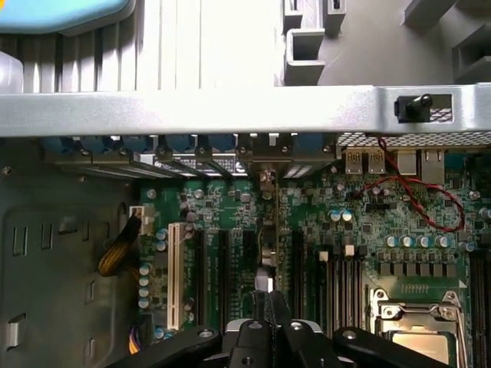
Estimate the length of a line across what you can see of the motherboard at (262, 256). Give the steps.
Physical size ≈ 28.4 cm
Edge pixels: (140, 254), (483, 261)
Size in pixels = √((483 - 140)² + (261 - 254)²) = 343 px
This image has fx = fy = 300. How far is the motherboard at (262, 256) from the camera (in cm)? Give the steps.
Depth = focal length × physical size / size in pixels = 300 × 28.4 / 343 = 24.8 cm
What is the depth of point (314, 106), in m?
0.11
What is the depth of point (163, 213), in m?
0.26
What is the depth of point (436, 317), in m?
0.24
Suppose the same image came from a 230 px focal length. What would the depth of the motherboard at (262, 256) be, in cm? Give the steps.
Depth = focal length × physical size / size in pixels = 230 × 28.4 / 343 = 19.0 cm
